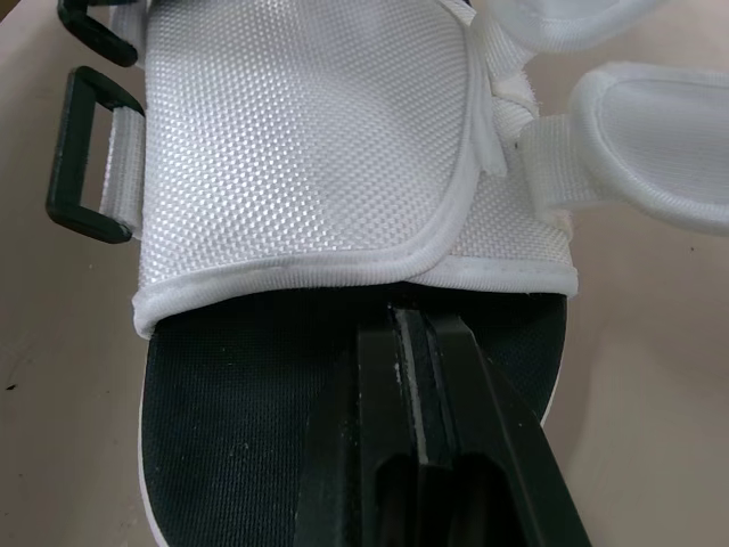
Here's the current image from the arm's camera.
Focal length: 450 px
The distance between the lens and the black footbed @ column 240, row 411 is 89 mm.
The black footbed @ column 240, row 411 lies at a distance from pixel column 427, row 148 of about 68 mm.
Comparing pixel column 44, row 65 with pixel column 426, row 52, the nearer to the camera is pixel column 426, row 52.
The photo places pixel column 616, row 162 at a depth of 86 mm.
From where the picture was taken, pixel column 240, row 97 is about 94 mm away.
